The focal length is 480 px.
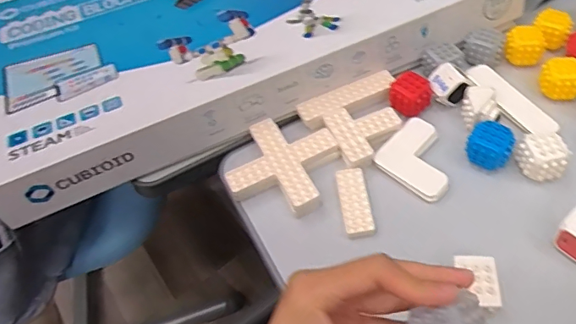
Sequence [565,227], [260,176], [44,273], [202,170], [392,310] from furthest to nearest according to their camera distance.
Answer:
[44,273]
[202,170]
[260,176]
[565,227]
[392,310]

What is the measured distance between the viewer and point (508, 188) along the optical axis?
0.406 metres

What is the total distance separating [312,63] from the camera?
448mm

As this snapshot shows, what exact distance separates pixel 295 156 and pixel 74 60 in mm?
240

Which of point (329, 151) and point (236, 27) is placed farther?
point (236, 27)

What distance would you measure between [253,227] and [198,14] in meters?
0.243

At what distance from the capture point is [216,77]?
452 millimetres

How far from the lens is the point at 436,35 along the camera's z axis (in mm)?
484

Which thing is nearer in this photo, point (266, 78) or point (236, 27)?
point (266, 78)

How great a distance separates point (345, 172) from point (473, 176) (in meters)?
0.113

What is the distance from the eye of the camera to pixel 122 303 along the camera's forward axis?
105.7 cm

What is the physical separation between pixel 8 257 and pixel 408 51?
0.514m

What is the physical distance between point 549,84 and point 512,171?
0.341 feet

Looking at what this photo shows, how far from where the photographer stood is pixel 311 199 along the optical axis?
40.6 cm

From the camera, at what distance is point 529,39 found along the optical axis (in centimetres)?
47.0

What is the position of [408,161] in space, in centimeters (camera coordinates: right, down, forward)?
(10.8, -0.1, 42.4)

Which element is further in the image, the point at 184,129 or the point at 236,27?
the point at 236,27

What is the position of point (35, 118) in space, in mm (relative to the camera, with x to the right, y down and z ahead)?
(-218, -40, 442)

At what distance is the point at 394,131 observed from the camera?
0.445 m

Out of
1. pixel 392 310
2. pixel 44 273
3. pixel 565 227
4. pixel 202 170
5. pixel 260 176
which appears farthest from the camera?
pixel 44 273

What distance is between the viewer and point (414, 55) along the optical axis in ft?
1.608

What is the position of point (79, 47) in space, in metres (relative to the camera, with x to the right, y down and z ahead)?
(-0.208, -0.116, 0.501)
